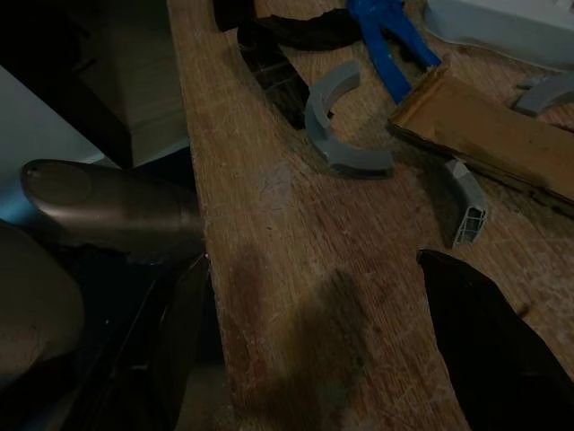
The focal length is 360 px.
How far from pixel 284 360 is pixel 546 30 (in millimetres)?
189

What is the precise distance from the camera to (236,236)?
0.175 m

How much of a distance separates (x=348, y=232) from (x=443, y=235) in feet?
0.135

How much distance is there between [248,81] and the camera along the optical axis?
0.216 m

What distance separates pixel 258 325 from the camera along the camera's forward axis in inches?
6.16

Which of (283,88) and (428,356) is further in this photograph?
(283,88)

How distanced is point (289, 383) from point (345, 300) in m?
0.040

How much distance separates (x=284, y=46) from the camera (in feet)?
0.712

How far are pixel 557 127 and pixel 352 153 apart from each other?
0.095 metres

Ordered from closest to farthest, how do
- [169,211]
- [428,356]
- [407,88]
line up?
[428,356]
[407,88]
[169,211]

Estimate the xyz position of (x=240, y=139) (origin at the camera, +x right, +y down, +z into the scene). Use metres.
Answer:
(-0.025, -0.038, 0.198)

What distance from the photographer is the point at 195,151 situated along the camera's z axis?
7.93 inches

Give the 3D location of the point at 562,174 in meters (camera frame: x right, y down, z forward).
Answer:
(0.107, -0.014, 0.140)

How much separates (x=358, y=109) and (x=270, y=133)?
4.8cm

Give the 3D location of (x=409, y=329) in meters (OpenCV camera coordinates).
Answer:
(0.049, 0.047, 0.144)

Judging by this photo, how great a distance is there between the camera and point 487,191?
6.51 inches

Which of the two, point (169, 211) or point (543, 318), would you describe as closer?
point (543, 318)

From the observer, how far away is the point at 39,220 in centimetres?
28.1

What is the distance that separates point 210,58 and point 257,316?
0.529ft

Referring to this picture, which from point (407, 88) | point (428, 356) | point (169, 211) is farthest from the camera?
point (169, 211)

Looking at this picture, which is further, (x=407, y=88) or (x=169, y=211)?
(x=169, y=211)

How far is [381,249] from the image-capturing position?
6.28 inches

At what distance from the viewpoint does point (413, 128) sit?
0.167 metres
